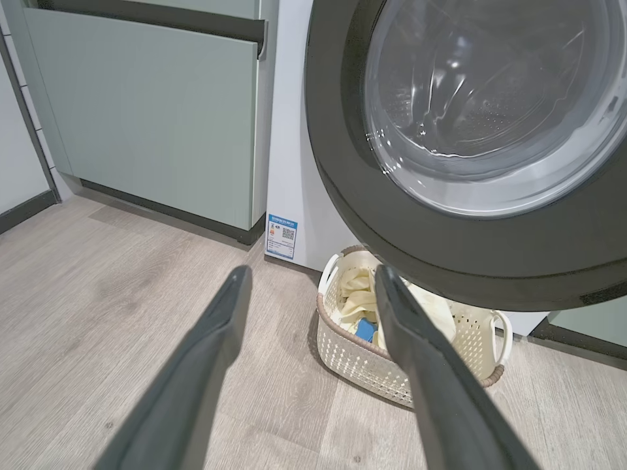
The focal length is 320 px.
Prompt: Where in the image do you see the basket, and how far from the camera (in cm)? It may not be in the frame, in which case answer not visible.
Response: (354,360), 50 cm

